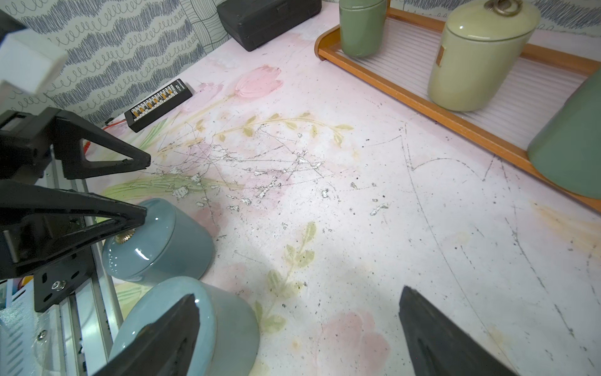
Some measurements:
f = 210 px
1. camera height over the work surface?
It's 9.2 inches up.
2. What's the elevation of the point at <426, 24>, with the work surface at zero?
Its height is 0.8 inches.
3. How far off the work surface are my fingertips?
The drop is 5.1 inches.
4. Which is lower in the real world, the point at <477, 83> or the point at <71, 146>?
The point at <477, 83> is lower.
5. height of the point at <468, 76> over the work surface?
Its height is 2.4 inches.
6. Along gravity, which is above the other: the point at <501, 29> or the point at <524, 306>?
The point at <501, 29> is higher.
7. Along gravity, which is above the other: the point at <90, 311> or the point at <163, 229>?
It's the point at <163, 229>.
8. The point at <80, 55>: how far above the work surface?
It's 4.3 inches up.
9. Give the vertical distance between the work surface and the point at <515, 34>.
Its height is 3.9 inches.
